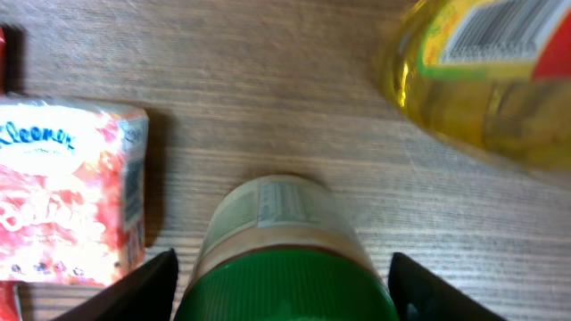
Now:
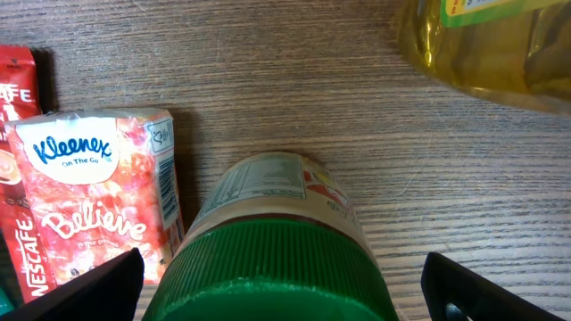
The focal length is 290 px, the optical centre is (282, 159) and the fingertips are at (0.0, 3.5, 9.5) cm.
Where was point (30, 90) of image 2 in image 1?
out of view
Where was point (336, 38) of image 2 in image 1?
[321, 65]
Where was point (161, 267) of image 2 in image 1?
[116, 270]
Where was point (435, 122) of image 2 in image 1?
[402, 155]
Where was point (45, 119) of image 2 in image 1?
[7, 102]
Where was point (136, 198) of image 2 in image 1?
[98, 196]
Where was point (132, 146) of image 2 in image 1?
[101, 143]
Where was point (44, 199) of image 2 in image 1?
out of view
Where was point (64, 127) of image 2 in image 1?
[28, 113]
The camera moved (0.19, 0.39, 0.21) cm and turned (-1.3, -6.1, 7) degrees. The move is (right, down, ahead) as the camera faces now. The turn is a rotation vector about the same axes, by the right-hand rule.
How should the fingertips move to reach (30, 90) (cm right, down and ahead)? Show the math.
Same point in image 1: out of view, so can't triangulate
Depth: about 11.7 cm
Right of the camera = (x - centre x) * depth / focal length = (30 - 282) * 11.7 / 290 = -10.2 cm
Down from the camera = (y - centre y) * depth / focal length = (90 - 159) * 11.7 / 290 = -2.8 cm
From the fingertips = (right, down, depth) - fingertips = (-10.2, -2.8, 11.7) - (0.0, 3.5, 9.5) = (-10.2, -6.3, 2.2) cm
Between the fingers? no
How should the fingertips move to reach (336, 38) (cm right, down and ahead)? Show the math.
Same point in image 1: (321, 65)
Lens distortion: small
With the camera's turn undone = (321, 65) rotated by (1.3, 6.1, -7) degrees = (341, 50)
Disparity in y = 50 - 38 = 12 px
Pixels from centre = 50 - 159 = -109 px
Depth = (focal length * move down - pixels from centre * move ahead) / disparity = (290 * 0.39 - (-109) * 0.21) / 12 = (113.1 - (-22.89)) / 12 = 135.99 / 12 = 11.3 cm
Right of the camera = (x - centre x) * depth / focal length = (336 - 282) * 11.3 / 290 = 2.1 cm
Down from the camera = (y - centre y) * depth / focal length = (38 - 159) * 11.3 / 290 = -4.7 cm
From the fingertips = (right, down, depth) - fingertips = (2.1, -4.7, 11.3) - (0.0, 3.5, 9.5) = (2.1, -8.2, 1.8) cm
Between the fingers? no
